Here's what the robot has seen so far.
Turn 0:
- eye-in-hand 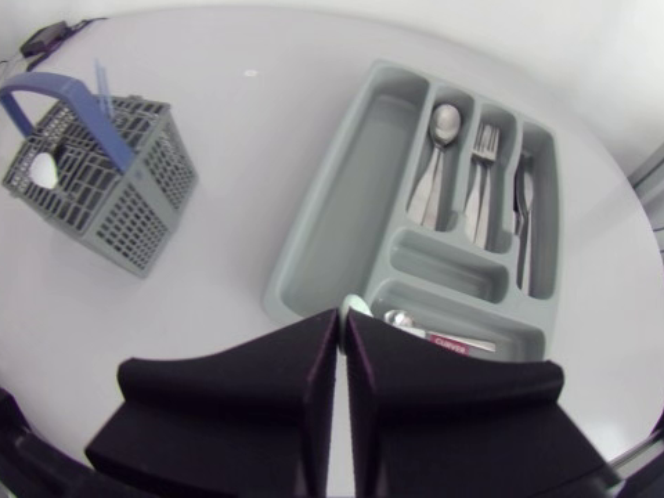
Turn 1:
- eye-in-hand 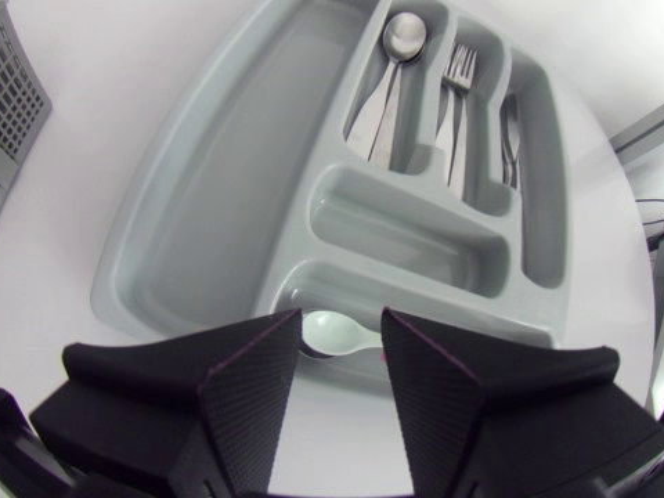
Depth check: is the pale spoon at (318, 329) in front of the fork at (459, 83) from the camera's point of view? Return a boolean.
True
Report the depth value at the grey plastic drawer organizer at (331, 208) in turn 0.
0.343 meters
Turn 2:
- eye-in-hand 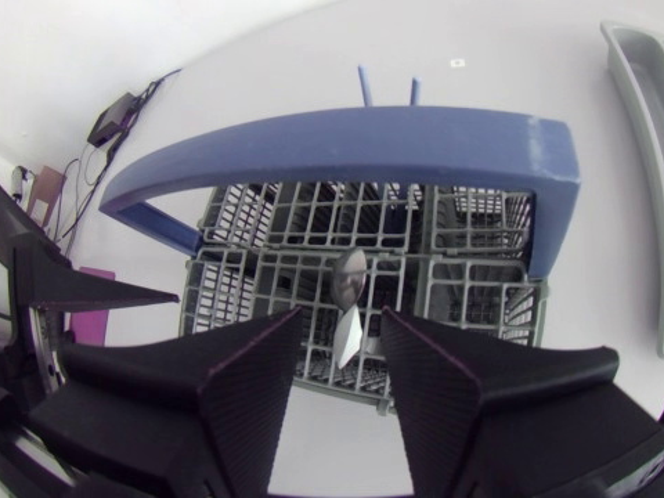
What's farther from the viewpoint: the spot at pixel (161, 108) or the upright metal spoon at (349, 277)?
The spot at pixel (161, 108)
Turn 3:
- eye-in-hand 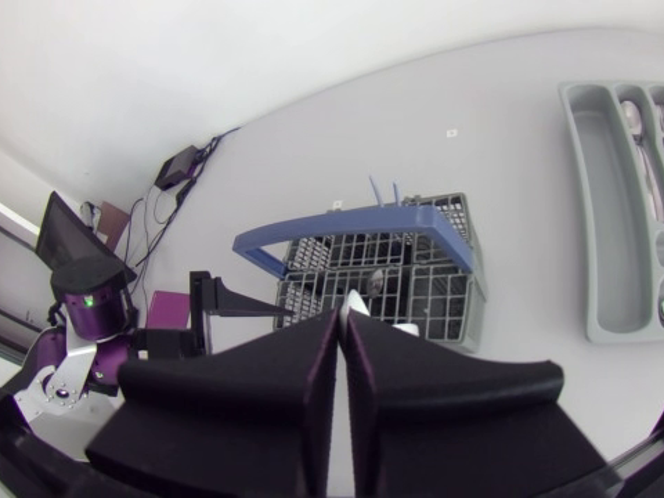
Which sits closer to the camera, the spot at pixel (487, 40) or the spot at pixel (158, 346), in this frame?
The spot at pixel (158, 346)
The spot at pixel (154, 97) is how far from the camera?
0.861 meters
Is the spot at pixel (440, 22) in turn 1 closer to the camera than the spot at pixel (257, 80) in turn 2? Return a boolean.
True
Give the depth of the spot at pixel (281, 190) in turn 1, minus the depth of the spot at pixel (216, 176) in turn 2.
0.112 meters
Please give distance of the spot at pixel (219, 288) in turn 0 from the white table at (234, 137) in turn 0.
0.201 meters
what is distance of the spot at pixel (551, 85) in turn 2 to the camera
0.254 meters
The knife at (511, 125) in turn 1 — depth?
0.270 meters
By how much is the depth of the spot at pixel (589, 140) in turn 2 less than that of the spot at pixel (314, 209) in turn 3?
0.360 meters
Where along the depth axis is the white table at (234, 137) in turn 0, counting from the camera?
0.382 meters
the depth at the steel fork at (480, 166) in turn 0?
0.370 meters
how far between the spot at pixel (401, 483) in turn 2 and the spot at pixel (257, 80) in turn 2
0.588 meters
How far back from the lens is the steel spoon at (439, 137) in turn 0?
0.376 meters
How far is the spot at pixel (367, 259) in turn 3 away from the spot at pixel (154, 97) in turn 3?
0.992 meters
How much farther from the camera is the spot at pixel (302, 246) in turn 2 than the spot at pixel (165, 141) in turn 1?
0.037 meters
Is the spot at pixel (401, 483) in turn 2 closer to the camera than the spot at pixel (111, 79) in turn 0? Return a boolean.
True
